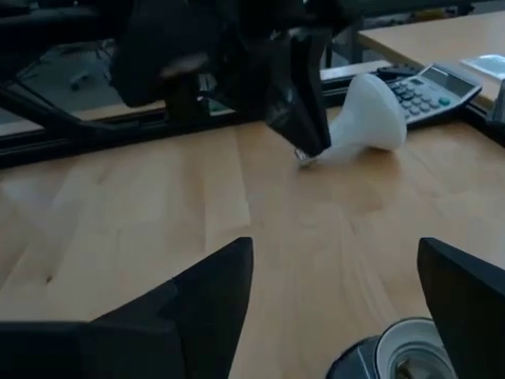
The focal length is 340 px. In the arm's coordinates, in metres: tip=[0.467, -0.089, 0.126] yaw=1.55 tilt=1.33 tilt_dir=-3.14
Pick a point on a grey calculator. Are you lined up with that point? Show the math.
Grey calculator: at (424, 90)
Where the gripper would land if lowered vertically: below the picture
Gap right in the picture ≈ 0.149 m
Gap up in the picture ≈ 0.391 m
Picture right, in the arm's axes = (cos(yaw), sin(yaw)) = (cos(1.55), sin(1.55)) = (0.021, 1.000)
Picture up, in the arm's axes = (-sin(yaw), cos(yaw)) = (-1.000, 0.021)
Move = gap right * picture right + gap up * picture up = 0.149 * (0.021, 1.000) + 0.391 * (-1.000, 0.021) = (-0.388, 0.157) m
Target = tip + move = (0.467, -0.089) + (-0.388, 0.157) = (0.079, 0.068) m
Distance to move = sqrt((-0.388)^2 + 0.157^2) = 0.419 m
Lined up (within 0.02 m)? 0.419 >= 0.02, so no
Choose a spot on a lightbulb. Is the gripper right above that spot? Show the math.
Lightbulb: at (367, 119)
Where the gripper would land if lowered vertically: below the picture
Gap right in the picture ≈ 0.051 m
Gap up in the picture ≈ 0.267 m
Picture right, in the arm's axes = (cos(yaw), sin(yaw)) = (cos(1.55), sin(1.55)) = (0.021, 1.000)
Picture up, in the arm's axes = (-sin(yaw), cos(yaw)) = (-1.000, 0.021)
Move = gap right * picture right + gap up * picture up = 0.051 * (0.021, 1.000) + 0.267 * (-1.000, 0.021) = (-0.266, 0.057) m
Target = tip + move = (0.467, -0.089) + (-0.266, 0.057) = (0.201, -0.032) m
Distance to move = sqrt((-0.266)^2 + 0.057^2) = 0.272 m
Lined up (within 0.02 m)? 0.272 >= 0.02, so no
